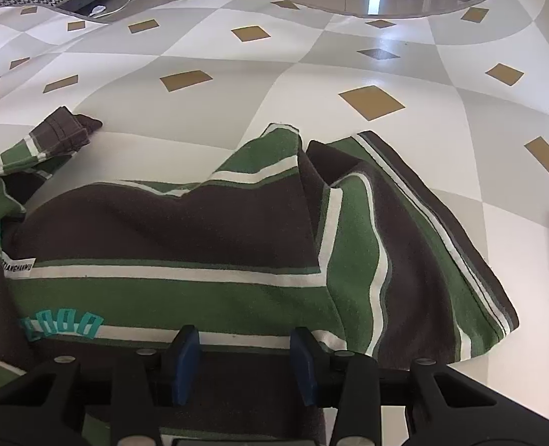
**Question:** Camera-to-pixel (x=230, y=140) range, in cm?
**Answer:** 26.8cm.

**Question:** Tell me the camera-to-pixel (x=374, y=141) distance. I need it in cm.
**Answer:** 25.5cm.

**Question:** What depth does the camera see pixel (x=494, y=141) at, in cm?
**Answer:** 27.5cm.

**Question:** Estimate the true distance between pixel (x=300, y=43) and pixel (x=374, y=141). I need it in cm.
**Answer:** 28.1cm.

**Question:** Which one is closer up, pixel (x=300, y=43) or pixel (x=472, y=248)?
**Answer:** Pixel (x=472, y=248).

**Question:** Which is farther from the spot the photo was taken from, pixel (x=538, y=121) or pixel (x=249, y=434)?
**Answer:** Pixel (x=538, y=121).

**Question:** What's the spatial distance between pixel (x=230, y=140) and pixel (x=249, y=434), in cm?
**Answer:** 19.9cm.

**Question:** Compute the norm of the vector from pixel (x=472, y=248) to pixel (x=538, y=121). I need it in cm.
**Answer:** 23.6cm.

